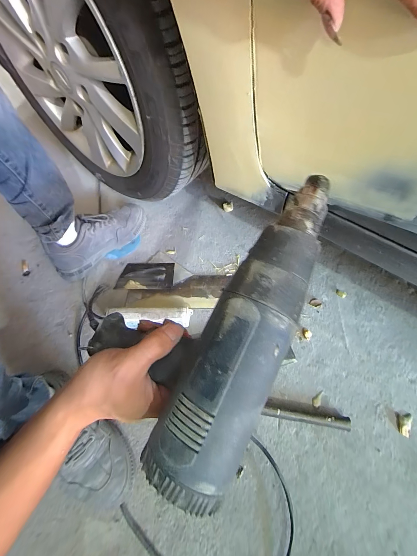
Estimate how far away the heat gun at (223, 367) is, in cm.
22.9
